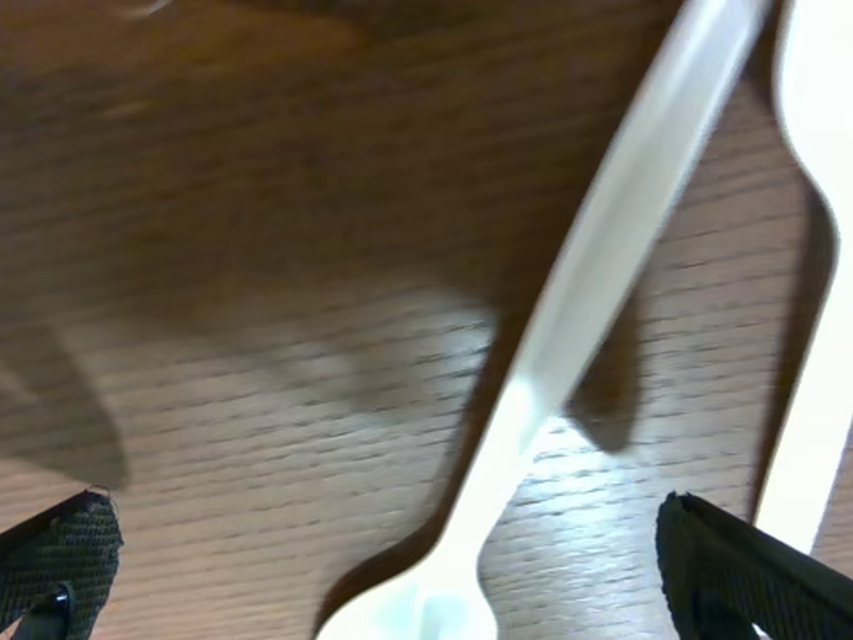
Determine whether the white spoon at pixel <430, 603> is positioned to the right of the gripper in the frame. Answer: yes
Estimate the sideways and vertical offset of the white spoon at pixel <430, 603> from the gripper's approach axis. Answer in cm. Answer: right 1.1 / down 2.8
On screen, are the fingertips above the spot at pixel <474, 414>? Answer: no
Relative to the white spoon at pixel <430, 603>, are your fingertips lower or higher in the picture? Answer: higher
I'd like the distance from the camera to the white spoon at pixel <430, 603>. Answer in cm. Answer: 11.4
